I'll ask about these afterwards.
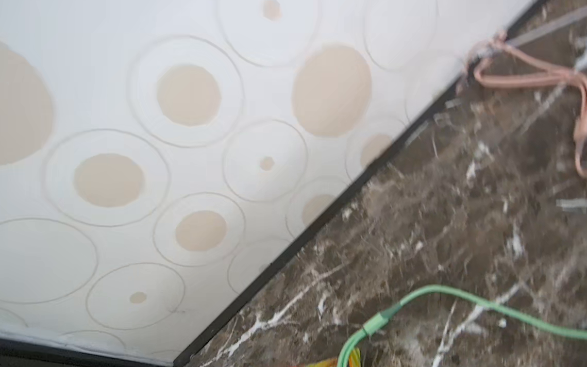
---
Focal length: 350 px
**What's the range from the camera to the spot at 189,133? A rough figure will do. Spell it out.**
Three hundred eighty-one millimetres

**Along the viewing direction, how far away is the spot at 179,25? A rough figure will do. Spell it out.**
Three hundred twenty-eight millimetres

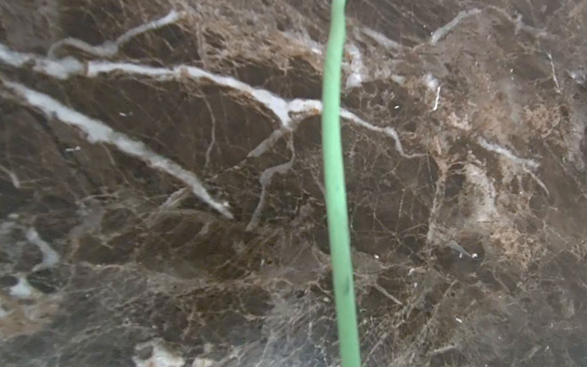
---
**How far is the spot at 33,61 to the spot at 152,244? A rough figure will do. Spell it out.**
Sixty-nine millimetres

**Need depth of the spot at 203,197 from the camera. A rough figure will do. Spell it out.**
One hundred forty-two millimetres

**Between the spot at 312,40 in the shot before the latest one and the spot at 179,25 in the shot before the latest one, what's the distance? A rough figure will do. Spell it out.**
One hundred twenty-eight millimetres

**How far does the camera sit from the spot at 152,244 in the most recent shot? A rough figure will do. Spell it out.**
One hundred thirty-seven millimetres

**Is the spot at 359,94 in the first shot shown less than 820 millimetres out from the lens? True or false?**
True

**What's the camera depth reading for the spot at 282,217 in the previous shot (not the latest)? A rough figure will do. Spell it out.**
Four hundred seventy-six millimetres

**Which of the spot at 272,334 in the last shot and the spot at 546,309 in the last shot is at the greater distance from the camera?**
The spot at 546,309 in the last shot

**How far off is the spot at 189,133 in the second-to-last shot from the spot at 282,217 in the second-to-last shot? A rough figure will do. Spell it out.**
One hundred sixty millimetres

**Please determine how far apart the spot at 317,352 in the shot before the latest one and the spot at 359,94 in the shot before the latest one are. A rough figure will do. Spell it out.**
Two hundred eighty-four millimetres

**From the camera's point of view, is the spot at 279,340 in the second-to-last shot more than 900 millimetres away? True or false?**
False

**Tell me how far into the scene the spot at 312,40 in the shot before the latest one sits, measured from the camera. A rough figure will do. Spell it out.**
Three hundred seventy-four millimetres

